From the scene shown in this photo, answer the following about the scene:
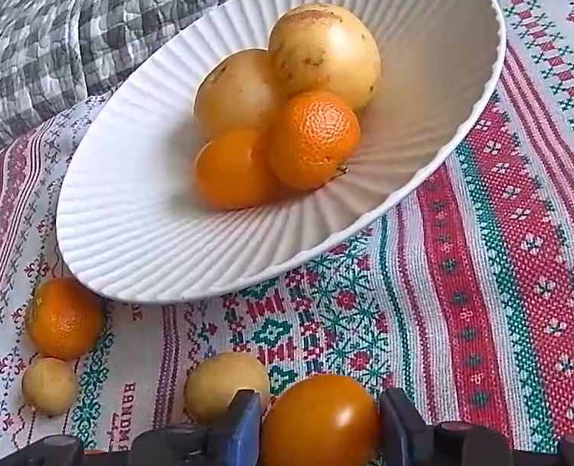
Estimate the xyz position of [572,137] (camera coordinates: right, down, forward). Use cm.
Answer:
(10.7, -3.7, 19.5)

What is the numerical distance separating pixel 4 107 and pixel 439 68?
0.355 metres

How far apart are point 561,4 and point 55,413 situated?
11.96 inches

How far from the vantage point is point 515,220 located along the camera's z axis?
0.574ft

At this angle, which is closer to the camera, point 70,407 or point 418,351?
point 418,351

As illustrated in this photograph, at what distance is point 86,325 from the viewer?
240 mm

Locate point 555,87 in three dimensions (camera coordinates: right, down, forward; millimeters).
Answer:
(109, -62, 213)

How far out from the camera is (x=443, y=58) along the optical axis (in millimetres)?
215

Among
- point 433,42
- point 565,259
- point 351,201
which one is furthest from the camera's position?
point 433,42

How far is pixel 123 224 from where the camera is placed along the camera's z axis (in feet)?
0.813

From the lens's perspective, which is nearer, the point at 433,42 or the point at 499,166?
the point at 499,166

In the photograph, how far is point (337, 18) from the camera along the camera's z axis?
0.220 metres

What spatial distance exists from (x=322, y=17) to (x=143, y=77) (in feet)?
0.429

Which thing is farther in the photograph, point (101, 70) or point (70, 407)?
point (101, 70)

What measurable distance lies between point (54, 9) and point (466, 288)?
15.98 inches

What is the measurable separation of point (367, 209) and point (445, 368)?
54 mm

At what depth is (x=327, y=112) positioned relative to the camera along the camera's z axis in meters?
0.204

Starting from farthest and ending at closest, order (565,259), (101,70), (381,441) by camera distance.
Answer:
(101,70)
(565,259)
(381,441)

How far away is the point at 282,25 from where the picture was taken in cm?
22.6

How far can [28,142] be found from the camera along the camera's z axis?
0.394 metres

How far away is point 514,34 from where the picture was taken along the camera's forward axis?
9.64 inches

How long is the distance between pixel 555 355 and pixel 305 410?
76mm

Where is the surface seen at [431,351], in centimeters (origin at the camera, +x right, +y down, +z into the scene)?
(4.5, 3.7, 17.3)
